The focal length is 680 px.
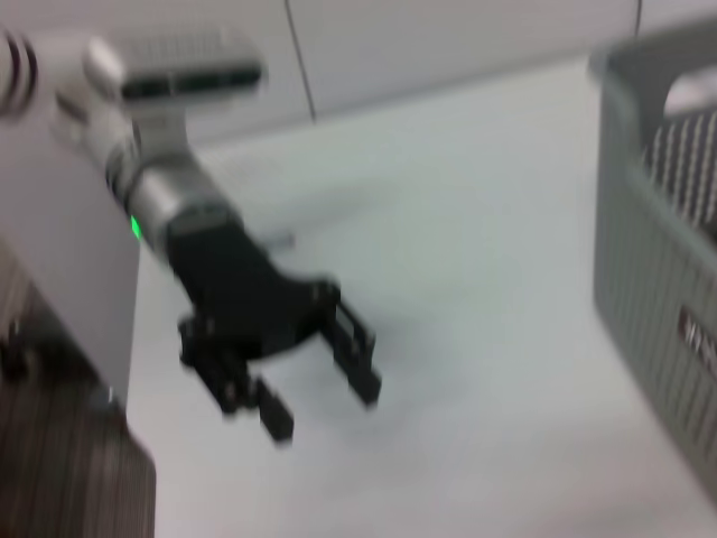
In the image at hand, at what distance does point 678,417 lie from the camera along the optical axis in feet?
1.27

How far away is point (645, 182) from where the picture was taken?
353 mm

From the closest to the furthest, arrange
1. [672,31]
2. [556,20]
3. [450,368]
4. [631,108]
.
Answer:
[631,108] → [672,31] → [450,368] → [556,20]

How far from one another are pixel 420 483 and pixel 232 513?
0.391 ft

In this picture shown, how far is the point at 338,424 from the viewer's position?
0.47 m

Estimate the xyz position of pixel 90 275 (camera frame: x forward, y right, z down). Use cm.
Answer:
(89.4, -36.0, 0.6)

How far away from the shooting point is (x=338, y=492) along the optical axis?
426 millimetres

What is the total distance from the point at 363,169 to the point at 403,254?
0.494 ft

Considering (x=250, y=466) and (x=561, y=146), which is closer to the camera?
(x=250, y=466)

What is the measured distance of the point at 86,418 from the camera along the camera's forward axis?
143.4 cm

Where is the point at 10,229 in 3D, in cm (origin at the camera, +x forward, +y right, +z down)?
(82.8, -42.9, -5.0)

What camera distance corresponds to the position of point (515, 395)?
0.46m

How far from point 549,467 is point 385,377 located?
0.424 ft

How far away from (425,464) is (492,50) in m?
0.53

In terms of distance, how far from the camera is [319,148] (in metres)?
0.75

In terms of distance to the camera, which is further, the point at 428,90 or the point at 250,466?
the point at 428,90

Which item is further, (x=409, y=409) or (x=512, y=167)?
(x=512, y=167)

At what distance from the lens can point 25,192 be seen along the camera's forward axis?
79.9 cm

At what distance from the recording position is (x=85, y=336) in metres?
0.97

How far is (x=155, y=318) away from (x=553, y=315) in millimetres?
328

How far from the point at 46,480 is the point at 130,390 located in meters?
0.98

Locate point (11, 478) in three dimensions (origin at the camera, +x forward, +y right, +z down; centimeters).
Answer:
(135.4, -70.0, 41.1)

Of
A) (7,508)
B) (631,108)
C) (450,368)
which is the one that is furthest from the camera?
(7,508)
